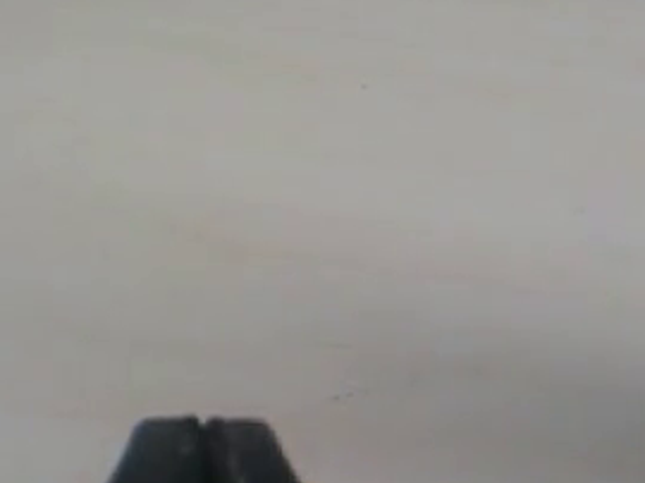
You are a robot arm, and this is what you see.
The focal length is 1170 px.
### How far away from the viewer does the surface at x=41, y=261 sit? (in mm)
417 mm

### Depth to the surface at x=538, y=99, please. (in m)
0.55 m

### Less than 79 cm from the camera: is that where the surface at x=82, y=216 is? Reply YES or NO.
YES

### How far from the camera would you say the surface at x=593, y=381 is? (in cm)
40 cm

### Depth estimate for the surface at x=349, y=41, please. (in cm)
58 cm

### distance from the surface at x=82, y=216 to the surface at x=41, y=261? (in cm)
3 cm

